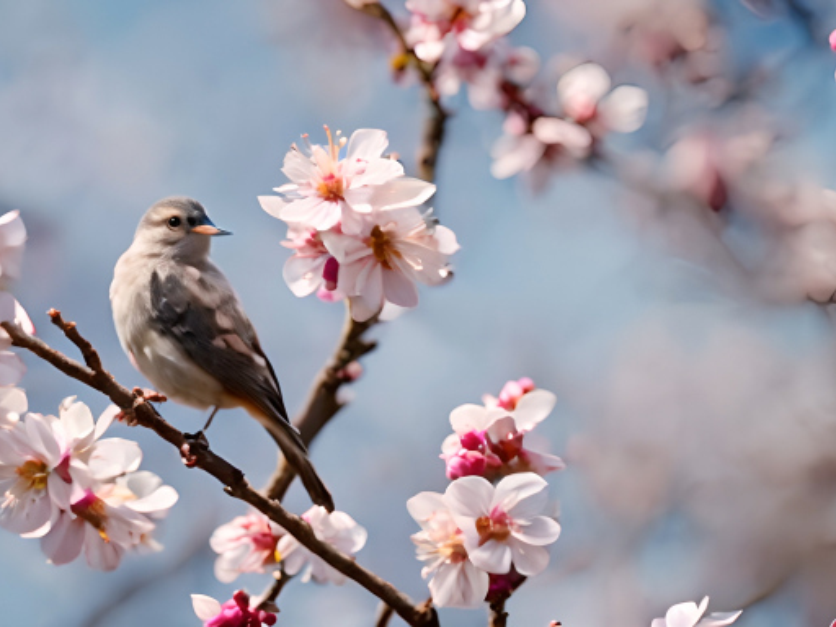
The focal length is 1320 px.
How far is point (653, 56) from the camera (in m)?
0.679
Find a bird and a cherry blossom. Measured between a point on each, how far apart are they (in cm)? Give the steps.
Bird: at (198, 330), depth ≈ 51.4 cm
Cherry blossom: at (343, 183), depth ≈ 41.8 cm
Gap across the image ≈ 7.1 cm
Depth gap = 51.4 - 41.8 = 9.6 cm
Distance = sqrt(gap across the image^2 + depth gap^2) = sqrt(7.1^2 + 9.6^2) = 11.9 cm
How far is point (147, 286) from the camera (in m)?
0.531
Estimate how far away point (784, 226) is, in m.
0.637
